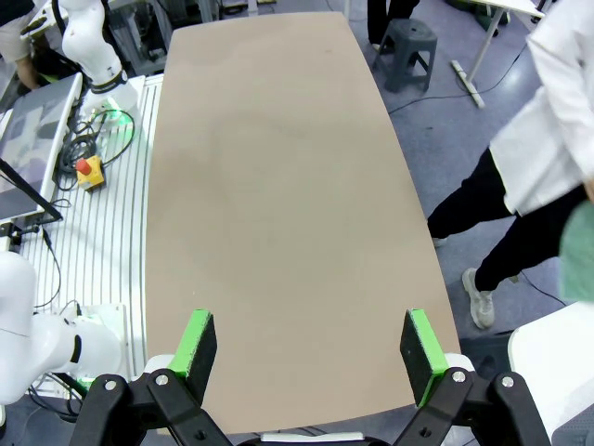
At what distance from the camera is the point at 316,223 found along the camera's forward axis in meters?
0.69

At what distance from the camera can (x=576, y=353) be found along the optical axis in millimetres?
568

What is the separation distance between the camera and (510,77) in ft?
7.29

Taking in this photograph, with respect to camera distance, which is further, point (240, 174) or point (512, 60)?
point (512, 60)

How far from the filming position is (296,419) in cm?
53.5

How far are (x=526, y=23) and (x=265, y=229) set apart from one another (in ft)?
13.36

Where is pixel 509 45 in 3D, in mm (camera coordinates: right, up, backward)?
(2013, 1780, -2428)

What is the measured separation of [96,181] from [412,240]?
0.86 m

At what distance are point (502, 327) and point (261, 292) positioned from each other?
1.43 m

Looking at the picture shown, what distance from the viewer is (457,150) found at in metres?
1.88

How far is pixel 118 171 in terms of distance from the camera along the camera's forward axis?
0.91 metres

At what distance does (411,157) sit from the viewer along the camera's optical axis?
1853mm

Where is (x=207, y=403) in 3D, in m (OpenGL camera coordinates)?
(-0.167, -0.312, -0.541)

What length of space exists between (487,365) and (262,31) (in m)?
1.69

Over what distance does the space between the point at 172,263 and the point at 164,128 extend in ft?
1.21

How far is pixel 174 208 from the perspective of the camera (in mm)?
698

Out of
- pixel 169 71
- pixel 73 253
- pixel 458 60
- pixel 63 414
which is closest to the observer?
pixel 63 414

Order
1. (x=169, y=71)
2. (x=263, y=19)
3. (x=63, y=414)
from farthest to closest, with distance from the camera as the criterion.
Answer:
(x=263, y=19) → (x=169, y=71) → (x=63, y=414)

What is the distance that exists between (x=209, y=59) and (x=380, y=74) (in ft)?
5.23

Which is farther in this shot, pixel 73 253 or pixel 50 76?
pixel 50 76

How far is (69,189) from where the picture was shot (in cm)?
87.9

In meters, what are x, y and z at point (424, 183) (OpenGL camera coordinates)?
(0.700, 0.269, -1.782)

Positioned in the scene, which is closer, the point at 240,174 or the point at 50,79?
the point at 240,174
